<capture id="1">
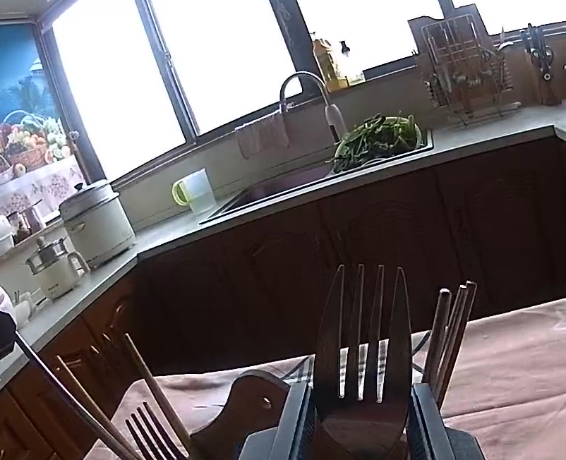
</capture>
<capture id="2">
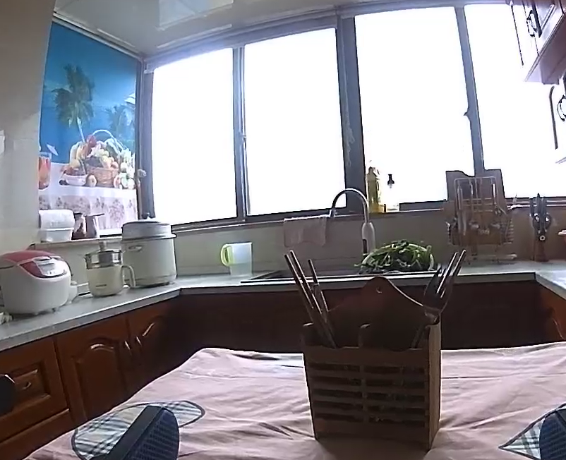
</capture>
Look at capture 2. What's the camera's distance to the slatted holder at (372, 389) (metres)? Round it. 0.4 meters
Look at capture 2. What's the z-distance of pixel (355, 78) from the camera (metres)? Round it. 2.3 meters
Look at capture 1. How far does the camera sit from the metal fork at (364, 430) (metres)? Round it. 0.1 meters
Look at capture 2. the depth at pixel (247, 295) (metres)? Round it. 1.7 meters
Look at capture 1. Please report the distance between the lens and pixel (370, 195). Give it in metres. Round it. 1.2 meters
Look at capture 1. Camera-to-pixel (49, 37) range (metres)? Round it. 2.1 meters
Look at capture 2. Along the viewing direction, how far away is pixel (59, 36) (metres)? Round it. 2.0 meters
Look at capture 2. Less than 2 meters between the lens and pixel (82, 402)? Yes
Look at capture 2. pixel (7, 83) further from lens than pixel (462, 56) No
